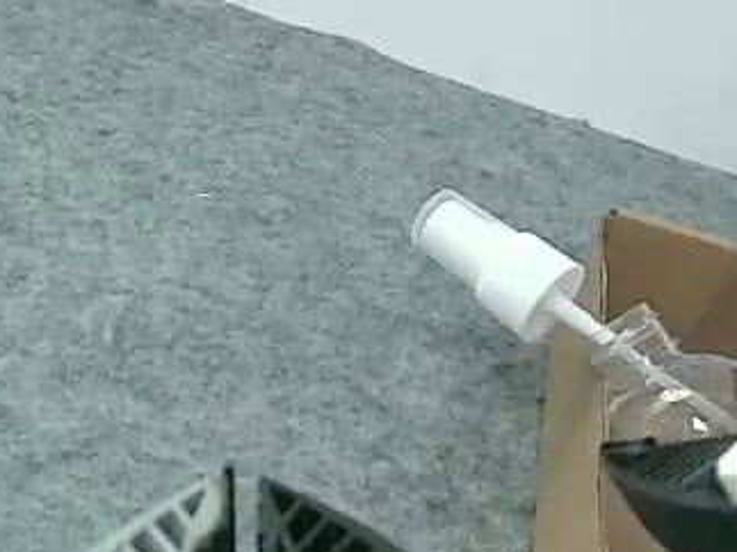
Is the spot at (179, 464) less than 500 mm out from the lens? yes
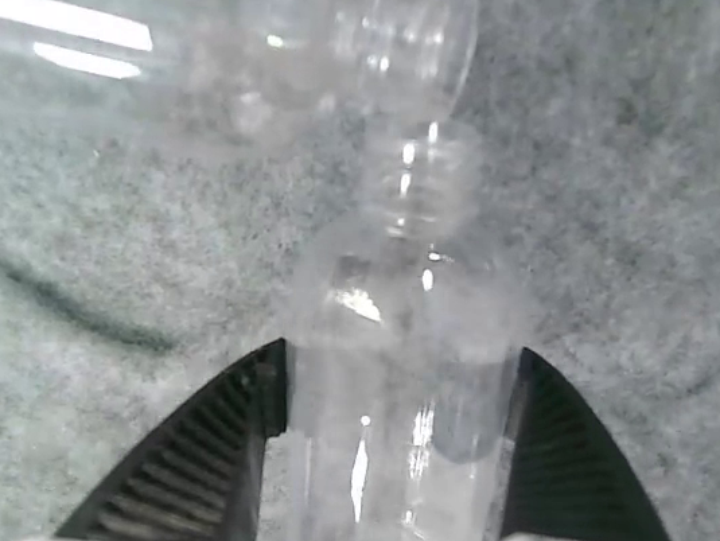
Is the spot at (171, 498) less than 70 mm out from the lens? no
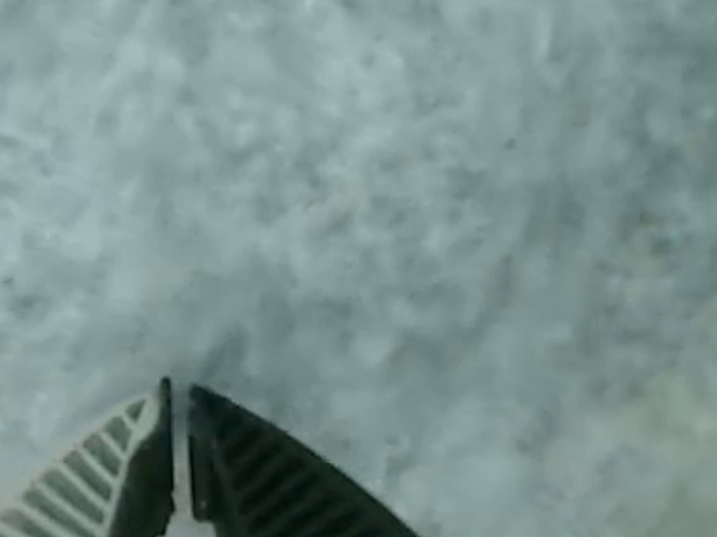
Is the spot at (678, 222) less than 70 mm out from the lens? no
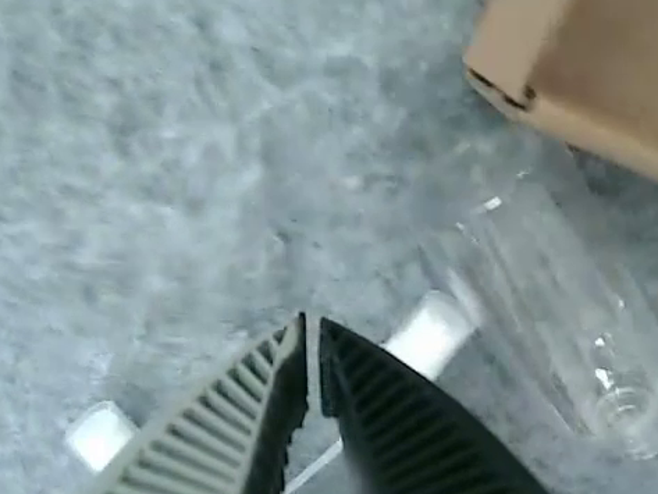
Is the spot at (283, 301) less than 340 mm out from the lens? yes
